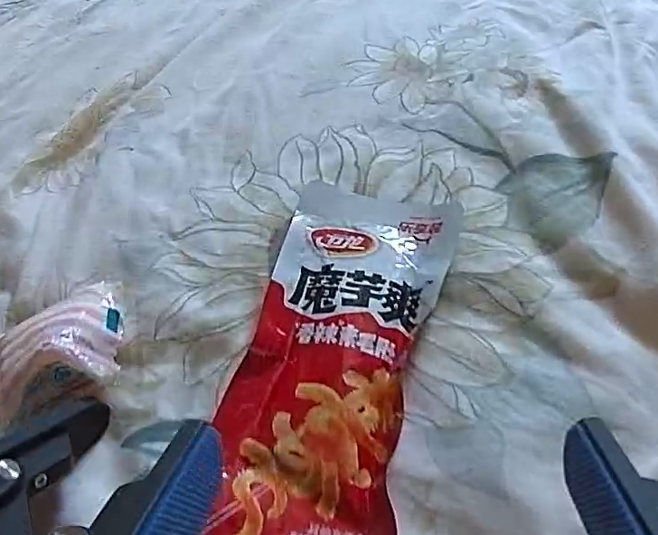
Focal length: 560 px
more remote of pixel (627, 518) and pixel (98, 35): pixel (98, 35)
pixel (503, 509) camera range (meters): 0.143
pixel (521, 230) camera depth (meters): 0.200
